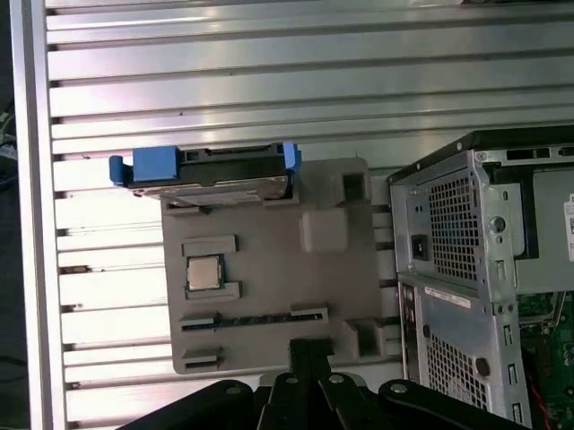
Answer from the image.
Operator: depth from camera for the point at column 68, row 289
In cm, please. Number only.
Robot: 36.9
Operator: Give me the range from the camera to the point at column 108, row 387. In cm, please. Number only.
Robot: 36.7
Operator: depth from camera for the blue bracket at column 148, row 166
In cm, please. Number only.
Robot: 21.6
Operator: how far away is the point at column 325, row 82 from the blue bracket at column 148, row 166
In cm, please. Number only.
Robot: 24.0
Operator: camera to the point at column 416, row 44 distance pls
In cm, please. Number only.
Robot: 38.8
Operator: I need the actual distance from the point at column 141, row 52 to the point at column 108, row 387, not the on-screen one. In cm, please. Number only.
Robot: 35.7
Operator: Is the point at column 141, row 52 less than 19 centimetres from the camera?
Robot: Nope.
